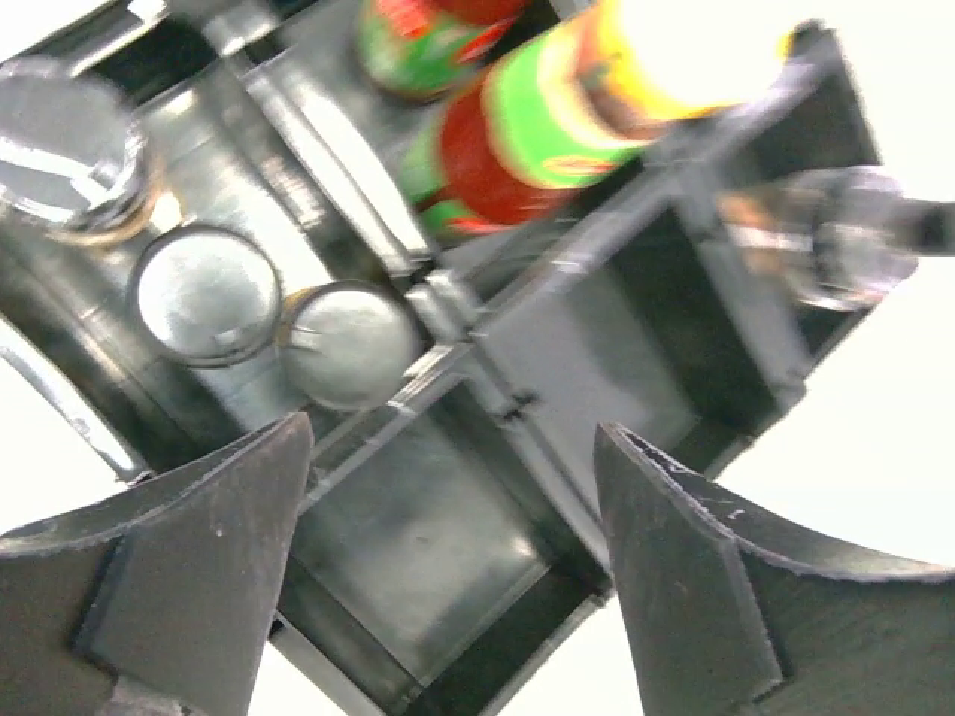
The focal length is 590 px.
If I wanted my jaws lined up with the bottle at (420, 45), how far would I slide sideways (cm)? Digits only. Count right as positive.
-2

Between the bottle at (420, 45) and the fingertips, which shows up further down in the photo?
the fingertips

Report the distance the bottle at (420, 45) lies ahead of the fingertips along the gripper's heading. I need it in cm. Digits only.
16

